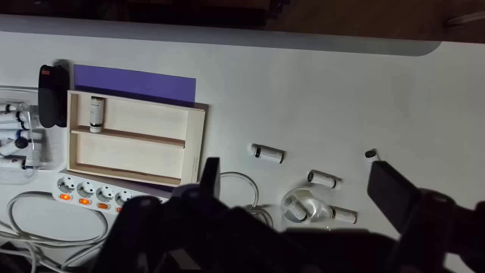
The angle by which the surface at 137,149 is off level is 2°.
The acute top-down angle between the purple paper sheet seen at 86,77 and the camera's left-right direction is 7°.
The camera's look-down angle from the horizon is 75°.
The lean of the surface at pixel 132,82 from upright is 88°.
